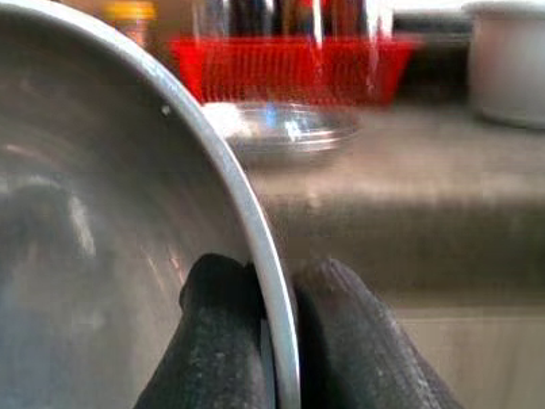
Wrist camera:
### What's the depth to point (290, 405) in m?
0.068 m

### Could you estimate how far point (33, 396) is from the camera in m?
0.117 m

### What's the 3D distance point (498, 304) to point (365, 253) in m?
0.110 m

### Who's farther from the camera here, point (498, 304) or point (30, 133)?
point (498, 304)

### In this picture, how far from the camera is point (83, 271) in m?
0.121 m

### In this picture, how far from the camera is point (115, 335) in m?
0.116 m

